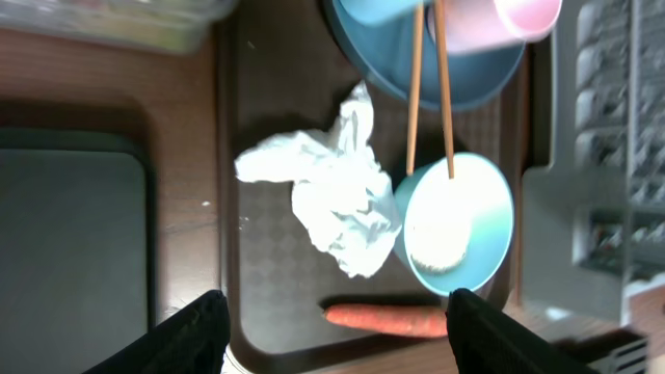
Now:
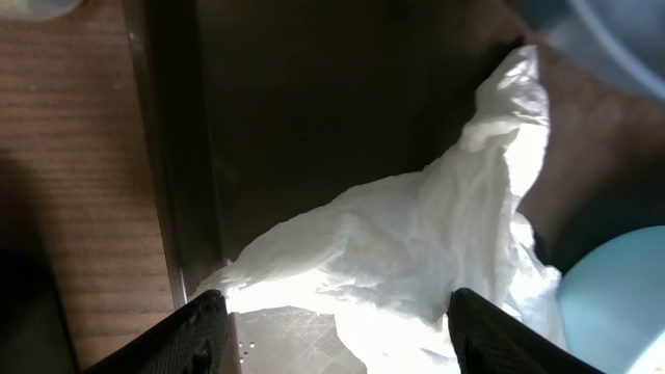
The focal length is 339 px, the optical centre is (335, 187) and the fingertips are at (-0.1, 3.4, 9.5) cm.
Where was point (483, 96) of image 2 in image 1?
[348, 97]
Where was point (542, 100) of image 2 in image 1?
[368, 98]
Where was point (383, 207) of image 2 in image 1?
[314, 139]
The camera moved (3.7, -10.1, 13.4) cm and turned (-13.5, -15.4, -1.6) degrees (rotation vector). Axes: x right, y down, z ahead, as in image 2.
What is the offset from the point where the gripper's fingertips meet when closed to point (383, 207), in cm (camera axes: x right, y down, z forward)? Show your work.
Match in image 1: (314, 139)
Lens distortion: small
Without the rotation = (314, 139) rotated by (13.5, 15.4, 1.6) degrees = (411, 51)
Parallax in y = 51 − 207 = -156 px
Pixels from centre = 51 − 187 = -136 px
Depth = (focal length × move down − pixels from centre × move ahead) / parallax = (339 × (-10.1) − (-136) × 13.4) / (-156) = (-3423.9 − (-1822.4)) / (-156) = -1601.5 / (-156) = 10.3 cm
Right of the camera = (x − centre x) × depth / focal length = (383 − 335) × 10.3 / 339 = 1.5 cm
Down from the camera = (y − centre y) × depth / focal length = (207 − 187) × 10.3 / 339 = 0.6 cm
From the fingertips = (right, down, depth) − fingertips = (1.5, 0.6, 10.3) − (-0.1, 3.4, 9.5) = (1.6, -2.8, 0.8) cm
Would closing now pinch that exact spot? no
